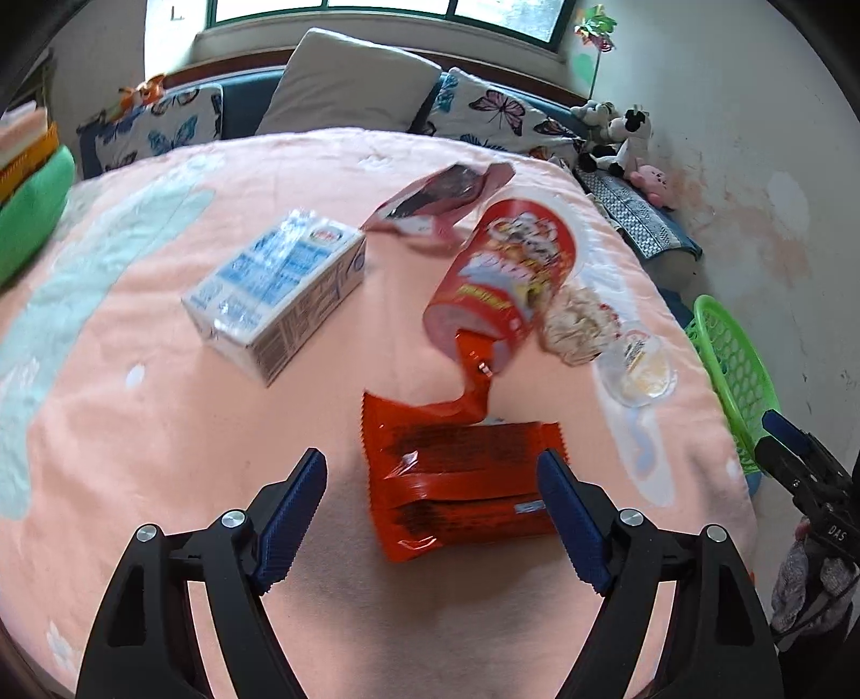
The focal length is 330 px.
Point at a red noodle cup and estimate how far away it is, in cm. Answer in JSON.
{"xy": [506, 280], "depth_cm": 16.7}
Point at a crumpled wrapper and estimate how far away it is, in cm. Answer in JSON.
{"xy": [578, 323], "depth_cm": 18.9}
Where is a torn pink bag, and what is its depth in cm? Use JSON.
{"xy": [441, 199], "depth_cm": 21.7}
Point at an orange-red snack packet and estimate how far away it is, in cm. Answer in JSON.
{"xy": [463, 479], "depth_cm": 14.8}
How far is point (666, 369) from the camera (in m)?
0.21
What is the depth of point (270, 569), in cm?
6.1
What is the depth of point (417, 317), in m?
0.22
